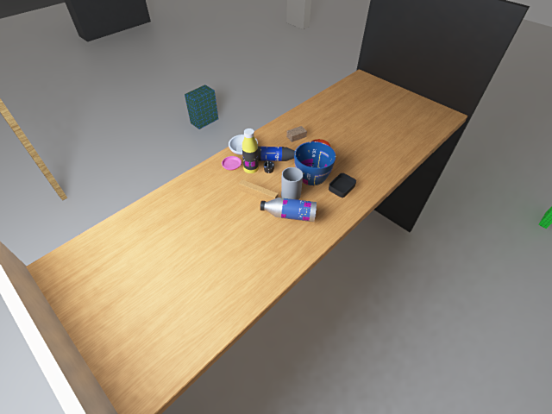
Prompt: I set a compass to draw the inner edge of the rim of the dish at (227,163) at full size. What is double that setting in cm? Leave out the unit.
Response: 6

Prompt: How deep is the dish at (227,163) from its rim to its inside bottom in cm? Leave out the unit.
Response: 1

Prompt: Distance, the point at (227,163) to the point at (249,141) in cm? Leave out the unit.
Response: 15

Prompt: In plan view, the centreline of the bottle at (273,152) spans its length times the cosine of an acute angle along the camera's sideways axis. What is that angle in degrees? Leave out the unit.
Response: 1

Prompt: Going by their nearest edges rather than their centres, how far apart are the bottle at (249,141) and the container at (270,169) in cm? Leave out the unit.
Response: 2

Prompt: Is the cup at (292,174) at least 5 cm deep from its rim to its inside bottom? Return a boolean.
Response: True

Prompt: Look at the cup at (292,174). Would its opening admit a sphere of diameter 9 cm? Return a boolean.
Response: False

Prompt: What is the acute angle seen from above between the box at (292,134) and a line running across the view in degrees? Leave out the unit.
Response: 30

